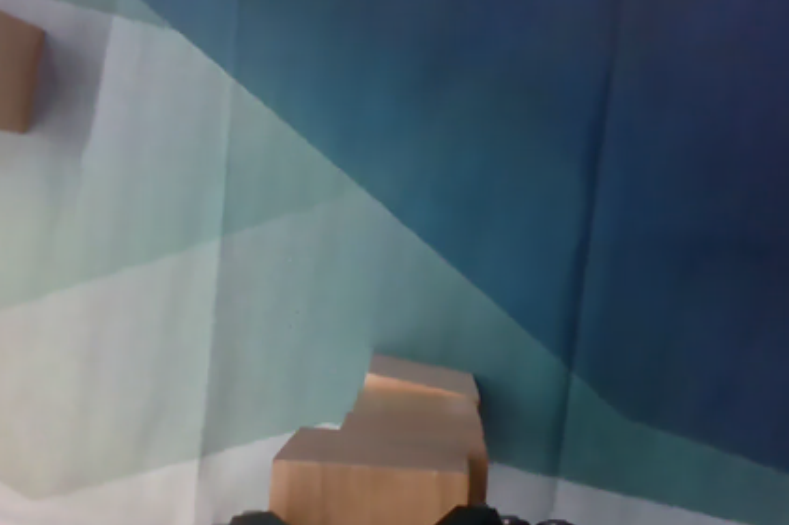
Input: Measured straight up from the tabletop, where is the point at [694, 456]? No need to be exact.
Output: 0 mm
